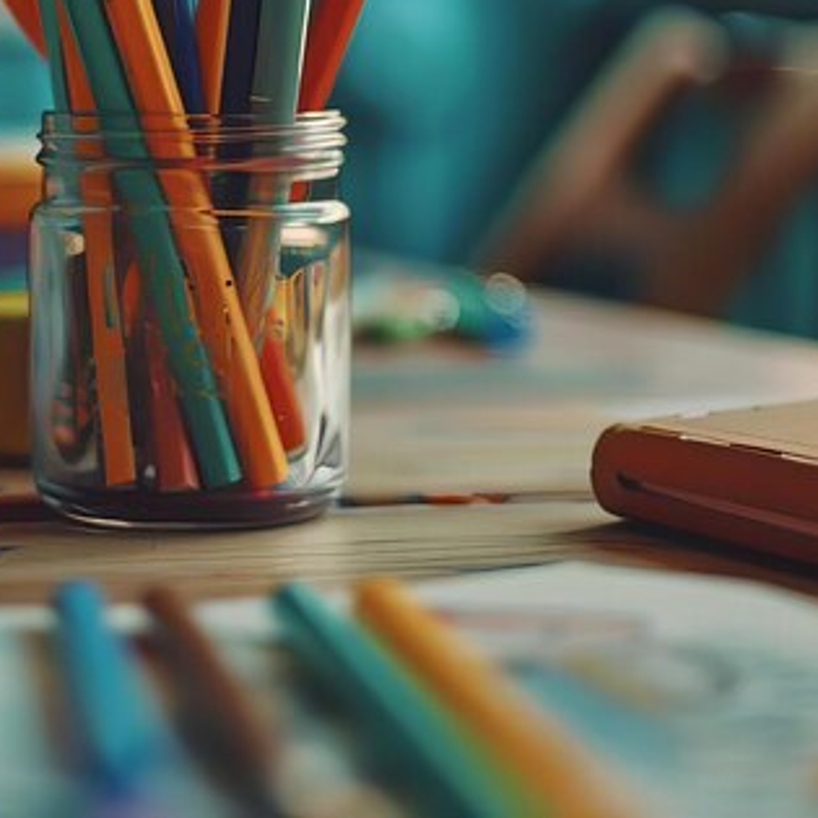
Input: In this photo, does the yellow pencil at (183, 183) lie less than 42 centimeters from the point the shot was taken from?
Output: no
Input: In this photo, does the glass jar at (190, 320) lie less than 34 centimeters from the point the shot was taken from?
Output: no
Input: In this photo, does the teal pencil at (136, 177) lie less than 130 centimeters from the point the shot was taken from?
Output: yes
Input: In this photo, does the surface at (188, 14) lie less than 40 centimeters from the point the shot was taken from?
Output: no
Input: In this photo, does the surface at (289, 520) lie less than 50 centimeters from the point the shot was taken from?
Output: no
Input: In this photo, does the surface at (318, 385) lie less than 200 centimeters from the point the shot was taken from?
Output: yes
